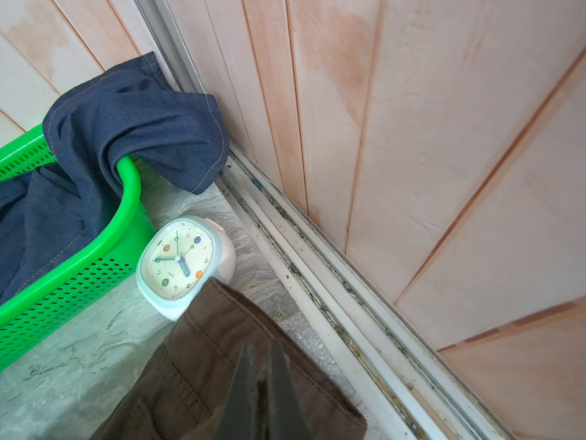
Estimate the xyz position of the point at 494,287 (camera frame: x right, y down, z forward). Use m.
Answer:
(0.110, 0.035, 0.157)

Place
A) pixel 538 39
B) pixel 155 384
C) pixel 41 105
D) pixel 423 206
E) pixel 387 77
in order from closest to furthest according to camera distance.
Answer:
1. pixel 538 39
2. pixel 387 77
3. pixel 423 206
4. pixel 155 384
5. pixel 41 105

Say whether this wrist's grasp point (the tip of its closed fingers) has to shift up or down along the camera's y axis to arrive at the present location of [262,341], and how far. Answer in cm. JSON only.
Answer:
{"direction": "down", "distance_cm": 5.1}

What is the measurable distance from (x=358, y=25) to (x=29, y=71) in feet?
1.31

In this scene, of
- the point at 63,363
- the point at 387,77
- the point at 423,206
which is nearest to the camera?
the point at 387,77

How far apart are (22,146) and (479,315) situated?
20.69 inches

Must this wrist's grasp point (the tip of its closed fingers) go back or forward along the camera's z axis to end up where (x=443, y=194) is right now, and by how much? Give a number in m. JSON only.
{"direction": "forward", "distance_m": 0.051}

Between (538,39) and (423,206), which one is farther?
(423,206)

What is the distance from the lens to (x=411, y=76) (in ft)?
0.39

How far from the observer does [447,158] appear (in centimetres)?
13.1

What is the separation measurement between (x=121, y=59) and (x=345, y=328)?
43.4 cm

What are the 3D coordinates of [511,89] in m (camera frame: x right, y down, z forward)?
(0.074, -0.042, 0.097)

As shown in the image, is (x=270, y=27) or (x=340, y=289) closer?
(x=270, y=27)

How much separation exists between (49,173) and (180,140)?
0.590 feet

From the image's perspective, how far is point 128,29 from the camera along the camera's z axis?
0.30m

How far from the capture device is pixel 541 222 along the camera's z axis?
11.6cm

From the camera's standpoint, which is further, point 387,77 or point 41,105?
point 41,105

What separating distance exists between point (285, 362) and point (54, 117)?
0.33m

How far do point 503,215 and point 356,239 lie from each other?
0.462 feet

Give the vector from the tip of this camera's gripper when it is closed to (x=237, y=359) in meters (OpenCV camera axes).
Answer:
(-0.034, 0.064, 0.116)

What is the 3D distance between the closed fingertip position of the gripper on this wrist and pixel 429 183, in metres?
0.12

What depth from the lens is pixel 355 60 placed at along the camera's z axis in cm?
13.7

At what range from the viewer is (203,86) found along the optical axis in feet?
1.25

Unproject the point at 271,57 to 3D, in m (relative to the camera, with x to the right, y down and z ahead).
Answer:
(-0.018, -0.121, 0.193)

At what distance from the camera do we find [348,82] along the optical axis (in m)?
0.15

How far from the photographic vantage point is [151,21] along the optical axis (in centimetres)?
28.9

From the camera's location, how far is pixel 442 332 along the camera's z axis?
8.97 inches
